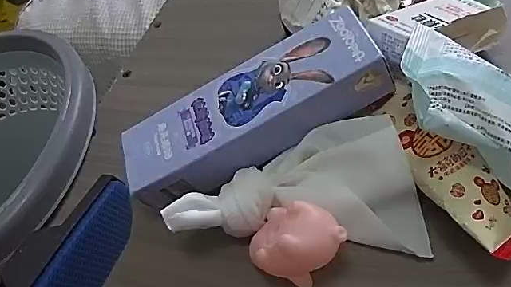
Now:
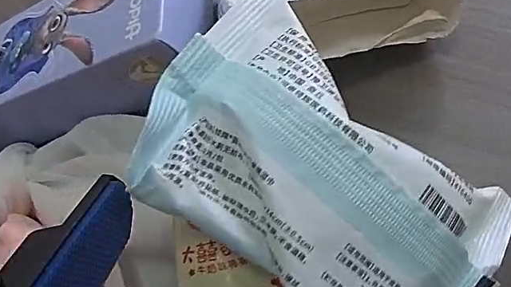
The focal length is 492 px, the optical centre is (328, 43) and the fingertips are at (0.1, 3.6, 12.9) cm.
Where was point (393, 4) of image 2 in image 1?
[474, 29]
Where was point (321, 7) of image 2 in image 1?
[449, 32]
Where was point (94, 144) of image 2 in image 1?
[322, 144]
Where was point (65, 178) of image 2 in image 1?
[305, 174]
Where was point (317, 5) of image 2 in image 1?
[447, 30]
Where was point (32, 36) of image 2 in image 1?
[254, 82]
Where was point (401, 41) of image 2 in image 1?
[480, 49]
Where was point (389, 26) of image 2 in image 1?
[474, 41]
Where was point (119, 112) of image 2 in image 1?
[337, 119]
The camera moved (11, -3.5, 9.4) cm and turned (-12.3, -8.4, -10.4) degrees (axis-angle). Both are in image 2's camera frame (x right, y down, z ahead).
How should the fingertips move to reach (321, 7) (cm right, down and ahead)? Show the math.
Match in image 1: (449, 32)
Lens distortion: small
With the camera's turn undone = (449, 32) rotated by (12.3, 8.4, 10.4) degrees = (543, -48)
Disparity in x = 543 - 321 = 222 px
Pixels from centre = 543 - 328 = 215 px
Depth = (focal length × move right - pixels from centre × move ahead) / disparity = (492 × 11 - 215 × 9.4) / 222 = (5412 - 2021) / 222 = 3391 / 222 = 15.3 cm
Right of the camera = (x - centre x) × depth / focal length = (321 - 328) × 15.3 / 492 = -0.2 cm
Down from the camera = (y - centre y) × depth / focal length = (7 - 43) × 15.3 / 492 = -1.1 cm
From the fingertips = (right, down, depth) - fingertips = (-0.2, -1.1, 15.3) - (0.1, 3.6, 12.9) = (-0.3, -4.7, 2.4) cm
Between the fingers? no
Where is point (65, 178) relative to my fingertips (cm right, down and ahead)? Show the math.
Match in image 1: (305, 174)
Lens distortion: too large to triangulate
Depth ≈ 15.1 cm
Right of the camera ≈ -9.3 cm
Down from the camera ≈ 4.8 cm
From the fingertips = (right, down, depth) - fingertips = (-9.3, 4.8, 15.1) - (0.1, 3.6, 12.9) = (-9.4, 1.2, 2.2) cm
Between the fingers? no
